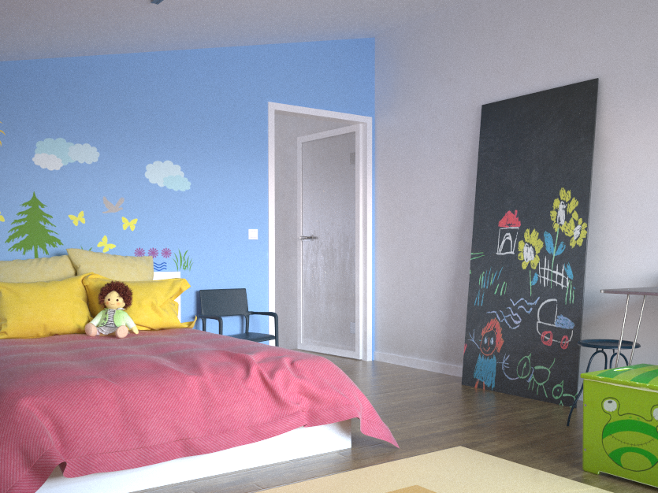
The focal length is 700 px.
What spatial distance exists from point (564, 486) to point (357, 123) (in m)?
4.01

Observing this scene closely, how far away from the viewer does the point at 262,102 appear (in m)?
5.51

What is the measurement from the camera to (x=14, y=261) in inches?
169

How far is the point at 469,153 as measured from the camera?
5.20 meters

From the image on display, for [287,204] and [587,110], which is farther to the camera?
[287,204]

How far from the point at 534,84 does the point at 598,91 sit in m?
0.51

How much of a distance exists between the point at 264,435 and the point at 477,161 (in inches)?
116

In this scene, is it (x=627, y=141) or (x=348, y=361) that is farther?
(x=348, y=361)

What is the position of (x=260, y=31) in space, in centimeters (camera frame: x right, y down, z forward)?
(-48, -152, 502)

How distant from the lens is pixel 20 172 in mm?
4507

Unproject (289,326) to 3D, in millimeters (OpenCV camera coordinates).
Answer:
(-412, 838, 7295)

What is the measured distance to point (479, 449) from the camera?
3263mm

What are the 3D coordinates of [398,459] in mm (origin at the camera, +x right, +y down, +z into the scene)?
(313, 962, 3109)

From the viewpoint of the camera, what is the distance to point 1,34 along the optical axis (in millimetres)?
3830

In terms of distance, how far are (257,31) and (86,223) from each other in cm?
178

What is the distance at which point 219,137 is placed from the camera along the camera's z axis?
5.29m

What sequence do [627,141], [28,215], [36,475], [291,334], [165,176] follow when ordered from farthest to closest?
[291,334], [165,176], [28,215], [627,141], [36,475]

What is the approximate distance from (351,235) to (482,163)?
5.23 ft

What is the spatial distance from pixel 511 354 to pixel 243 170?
2424 millimetres

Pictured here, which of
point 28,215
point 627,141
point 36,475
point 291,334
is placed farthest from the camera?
point 291,334

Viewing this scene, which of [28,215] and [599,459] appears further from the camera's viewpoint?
[28,215]

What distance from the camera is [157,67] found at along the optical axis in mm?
5032

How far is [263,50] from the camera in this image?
217 inches
